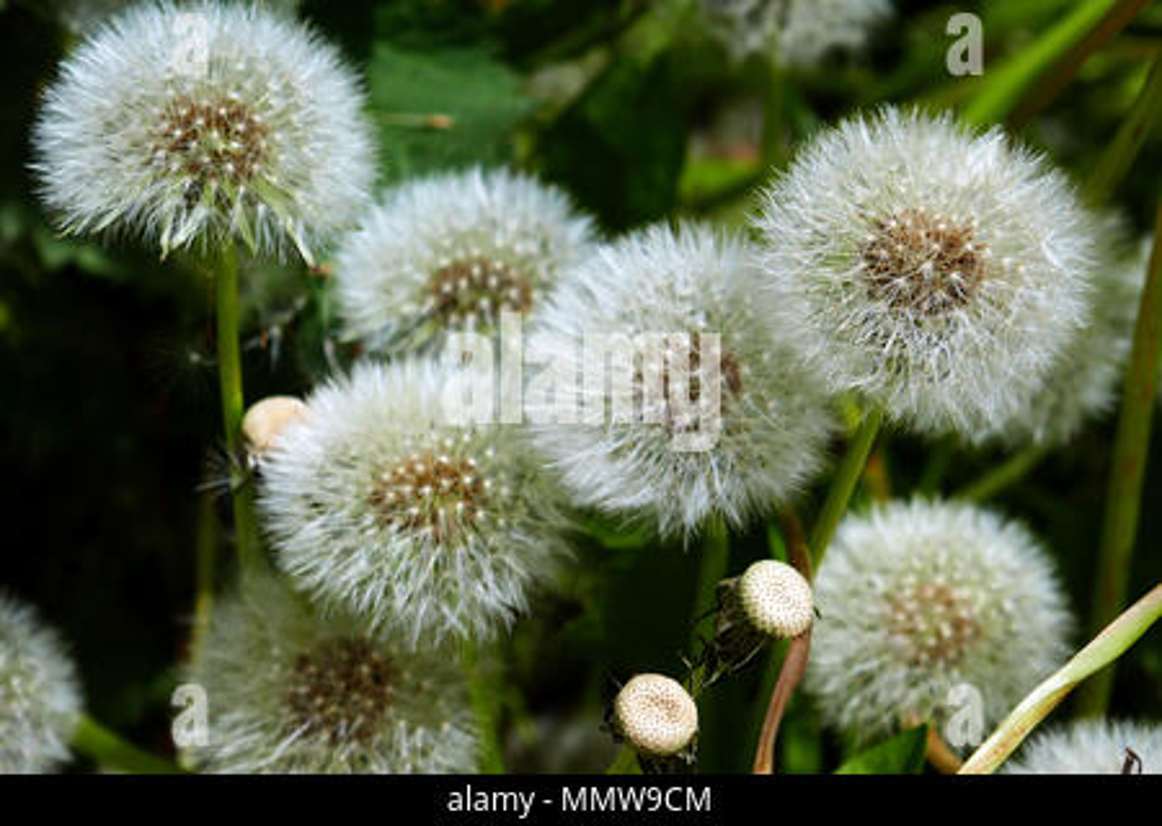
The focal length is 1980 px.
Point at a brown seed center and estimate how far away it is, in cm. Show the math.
Position in the image: (923, 261)
Opposite edges: (861, 251), (982, 274)
Span in pixels = sqrt((982 - 861)^2 + (274 - 251)^2) = 123 px
Physical span ≈ 1.6 cm
Depth = focal length * physical span / span in pixels = 1980 * 1.6 / 123 = 25.8 cm
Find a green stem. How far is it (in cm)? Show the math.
Position in the image: (233, 406)
Opposite edges: (223, 251), (246, 569)
Span in pixels = sqrt((246 - 223)^2 + (569 - 251)^2) = 319 px
Physical span ≈ 4.4 cm
Depth = focal length * physical span / span in pixels = 1980 * 4.4 / 319 = 27.3 cm
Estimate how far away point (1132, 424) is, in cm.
29.9
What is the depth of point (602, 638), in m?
0.309
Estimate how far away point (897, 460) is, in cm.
36.7
